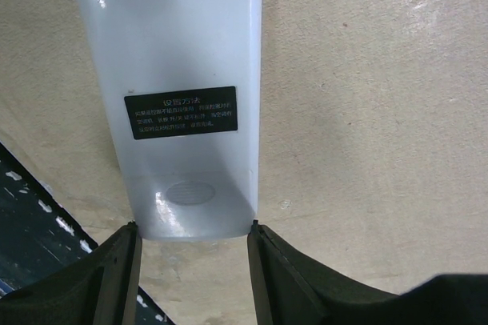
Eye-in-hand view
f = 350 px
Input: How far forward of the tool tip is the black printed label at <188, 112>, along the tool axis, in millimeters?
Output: The approach-axis offset between the TCP and the black printed label at <188, 112> is 7 millimeters.
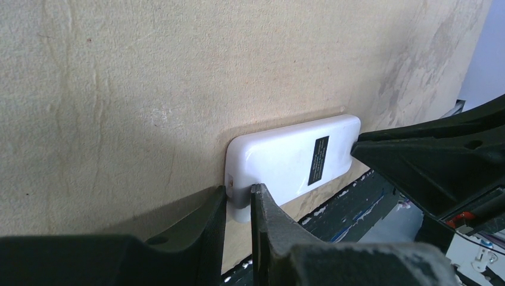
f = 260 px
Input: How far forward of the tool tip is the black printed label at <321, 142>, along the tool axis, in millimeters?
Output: The approach-axis offset between the TCP and the black printed label at <321, 142> is 42 millimeters.
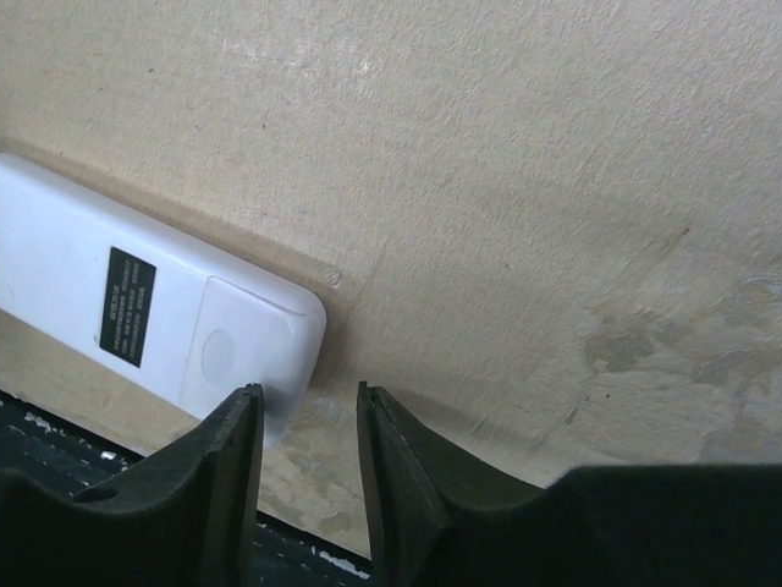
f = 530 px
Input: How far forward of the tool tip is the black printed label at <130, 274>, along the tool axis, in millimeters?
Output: The approach-axis offset between the TCP and the black printed label at <130, 274> is 34 millimeters.
